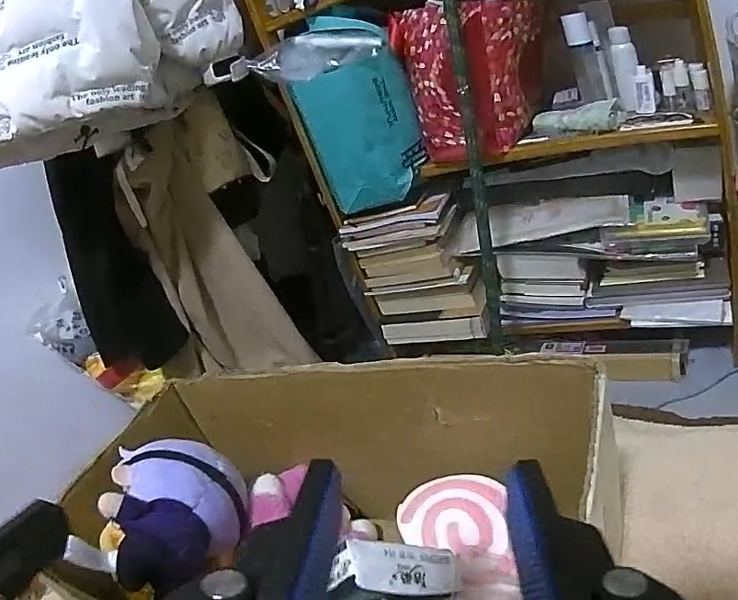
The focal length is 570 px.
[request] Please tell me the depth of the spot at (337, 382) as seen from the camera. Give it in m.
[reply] 0.267 metres
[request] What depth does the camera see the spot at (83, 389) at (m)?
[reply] 1.177 metres
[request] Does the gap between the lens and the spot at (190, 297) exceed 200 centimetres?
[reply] No
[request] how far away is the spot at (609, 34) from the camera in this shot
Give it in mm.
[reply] 769 millimetres
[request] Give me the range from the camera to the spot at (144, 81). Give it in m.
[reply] 0.727 metres
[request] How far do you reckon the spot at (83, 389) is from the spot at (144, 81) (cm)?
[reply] 75.7 centimetres
